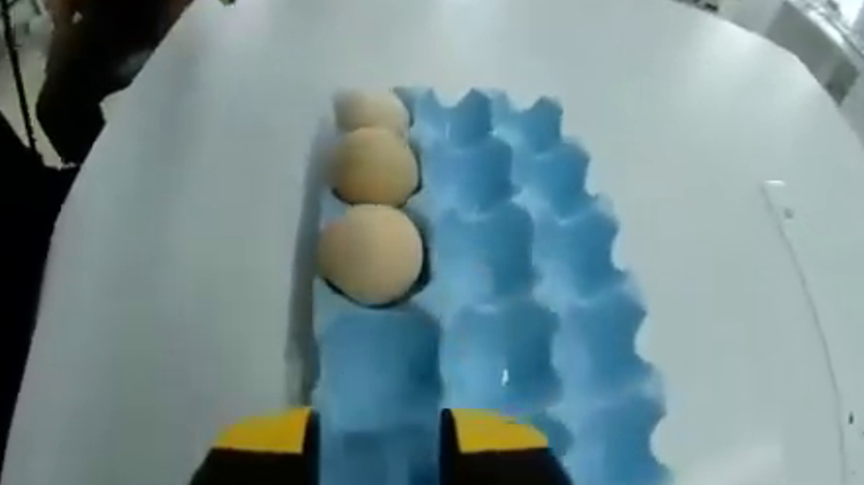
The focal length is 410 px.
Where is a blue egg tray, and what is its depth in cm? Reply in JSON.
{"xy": [521, 317], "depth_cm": 15.9}
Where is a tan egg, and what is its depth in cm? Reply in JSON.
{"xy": [372, 244], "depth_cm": 15.4}
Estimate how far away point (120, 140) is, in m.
0.266
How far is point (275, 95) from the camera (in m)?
0.291
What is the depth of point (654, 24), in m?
0.430
